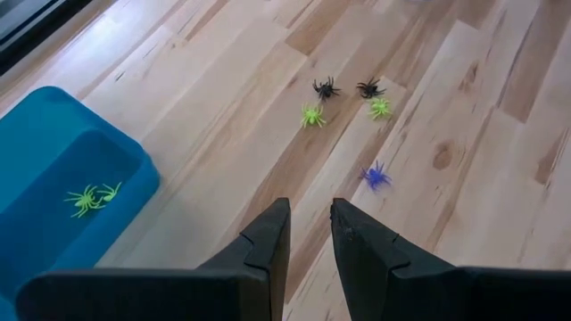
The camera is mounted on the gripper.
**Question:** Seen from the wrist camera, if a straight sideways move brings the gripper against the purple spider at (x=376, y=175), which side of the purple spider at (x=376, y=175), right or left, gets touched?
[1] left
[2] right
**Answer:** 1

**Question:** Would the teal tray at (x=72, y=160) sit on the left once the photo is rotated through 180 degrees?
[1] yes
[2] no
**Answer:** 2

